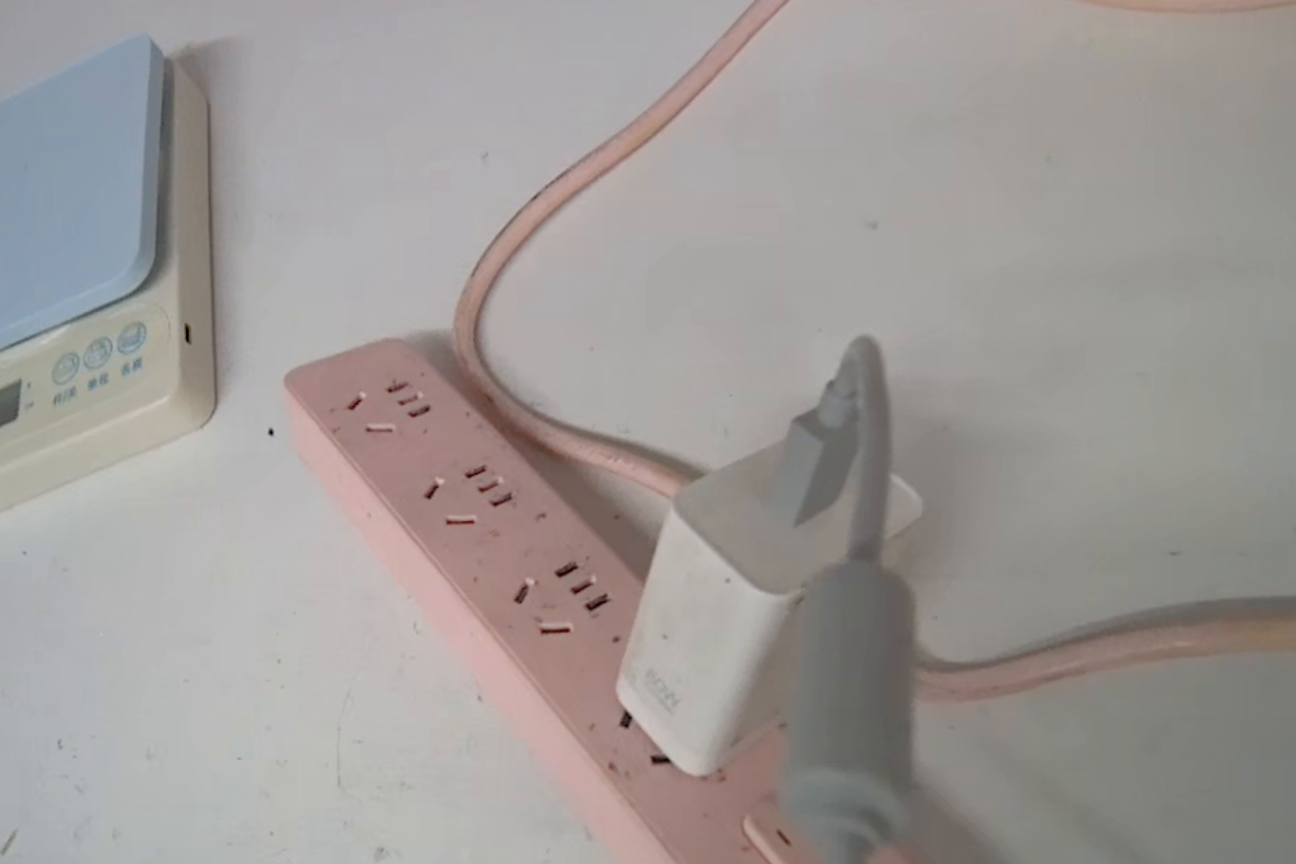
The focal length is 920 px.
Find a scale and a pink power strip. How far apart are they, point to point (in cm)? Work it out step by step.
Scale: pixel (52, 252), depth: about 35.0 cm
Pink power strip: pixel (499, 559), depth: about 24.3 cm
Offset across the image: about 21.3 cm
Depth offset = 35.0 - 24.3 = 10.7 cm
Straight-line distance = sqrt(offset across the image^2 + depth offset^2) = sqrt(21.3^2 + 10.7^2) = 23.8 cm
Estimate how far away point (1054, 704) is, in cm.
22.4
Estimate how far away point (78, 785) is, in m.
0.301
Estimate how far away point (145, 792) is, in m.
0.293
